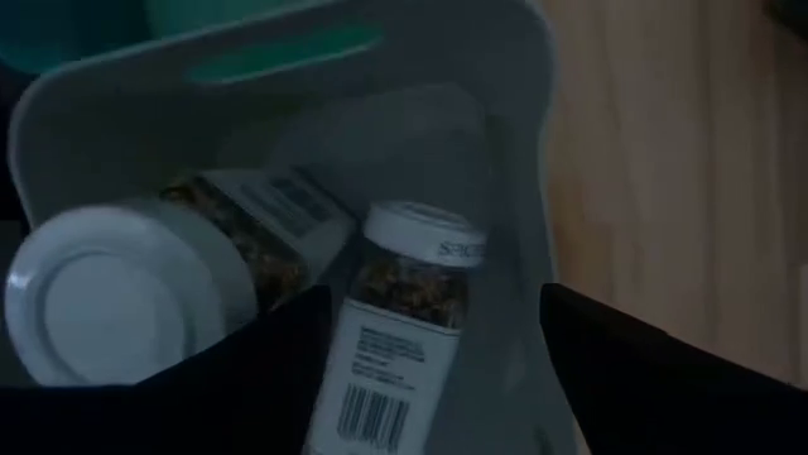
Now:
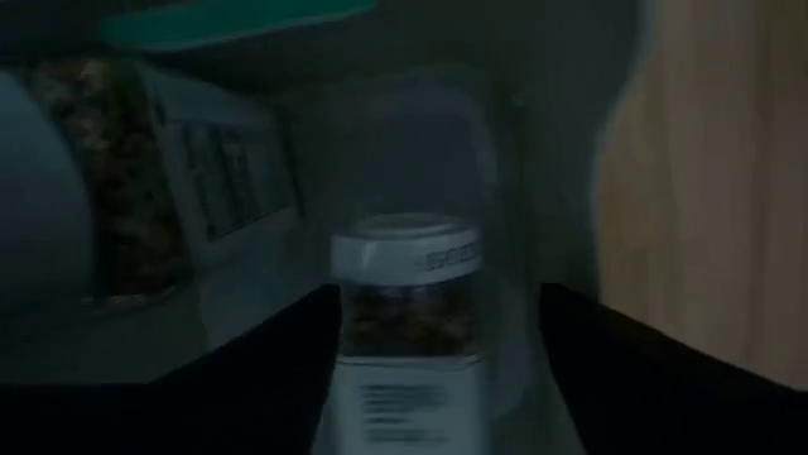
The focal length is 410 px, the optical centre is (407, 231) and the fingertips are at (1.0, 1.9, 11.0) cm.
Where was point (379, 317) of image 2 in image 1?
[388, 278]
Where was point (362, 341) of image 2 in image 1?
[371, 295]
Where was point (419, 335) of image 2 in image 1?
[416, 303]
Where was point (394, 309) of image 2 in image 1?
[402, 275]
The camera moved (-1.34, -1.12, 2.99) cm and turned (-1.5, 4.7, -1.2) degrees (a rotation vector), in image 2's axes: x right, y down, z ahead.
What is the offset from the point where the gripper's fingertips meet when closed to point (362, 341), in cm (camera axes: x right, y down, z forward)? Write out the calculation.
Same point in image 1: (371, 295)
Lens distortion: small
Corrected for the turn = (371, 295) rotated by (1.5, -4.7, 1.2) degrees = (336, 284)
Shift in y = 284 - 341 = -57 px
Pixels from centre = 284 - 231 = 53 px
Depth = (focal length · move down - pixels from centre · move ahead) / shift = (410 · (-1.12) - 53 · 2.99) / (-57) = (-459.2 - 158.47) / (-57) = -617.67 / (-57) = 10.8 cm
Right of the camera = (x - centre x) · depth / focal length = (362 - 407) · 10.8 / 410 = -1.2 cm
Down from the camera = (y - centre y) · depth / focal length = (341 - 231) · 10.8 / 410 = 2.9 cm
From the fingertips = (right, down, depth) - fingertips = (-1.2, 2.9, 10.8) - (1.0, 1.9, 11.0) = (-2.2, 1.0, -0.2) cm
Between the fingers? maybe
